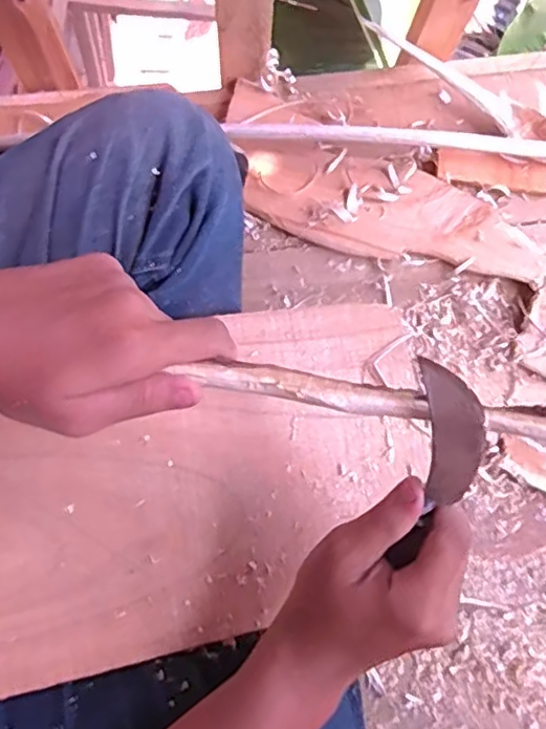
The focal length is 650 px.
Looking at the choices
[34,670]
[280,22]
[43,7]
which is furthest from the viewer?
[280,22]

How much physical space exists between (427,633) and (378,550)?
0.041m

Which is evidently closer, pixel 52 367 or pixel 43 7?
pixel 52 367

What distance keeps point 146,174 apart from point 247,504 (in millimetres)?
227

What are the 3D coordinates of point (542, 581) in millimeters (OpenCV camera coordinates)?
(238, 187, 612)

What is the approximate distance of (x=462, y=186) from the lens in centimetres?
64.9

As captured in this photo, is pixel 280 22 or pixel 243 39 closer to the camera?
pixel 243 39

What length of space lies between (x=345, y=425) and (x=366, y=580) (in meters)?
0.140

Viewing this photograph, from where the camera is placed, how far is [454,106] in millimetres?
667

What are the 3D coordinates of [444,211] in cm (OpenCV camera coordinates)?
(17.2, -15.4, 63.8)

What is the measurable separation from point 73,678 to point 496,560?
1.236 ft

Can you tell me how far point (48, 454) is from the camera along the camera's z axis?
1.354 ft

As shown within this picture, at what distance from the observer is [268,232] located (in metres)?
0.646

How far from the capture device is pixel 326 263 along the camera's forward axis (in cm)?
64.6

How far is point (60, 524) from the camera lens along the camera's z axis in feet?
1.353

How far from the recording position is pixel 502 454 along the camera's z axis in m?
0.610

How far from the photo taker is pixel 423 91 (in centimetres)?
67.3

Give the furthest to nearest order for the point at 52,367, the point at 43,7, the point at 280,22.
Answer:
the point at 280,22 > the point at 43,7 > the point at 52,367

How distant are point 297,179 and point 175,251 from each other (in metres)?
0.261

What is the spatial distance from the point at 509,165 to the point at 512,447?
279mm

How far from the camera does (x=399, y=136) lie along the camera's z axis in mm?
598

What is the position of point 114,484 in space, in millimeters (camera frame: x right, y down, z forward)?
(-100, 73, 421)

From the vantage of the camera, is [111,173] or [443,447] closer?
[443,447]
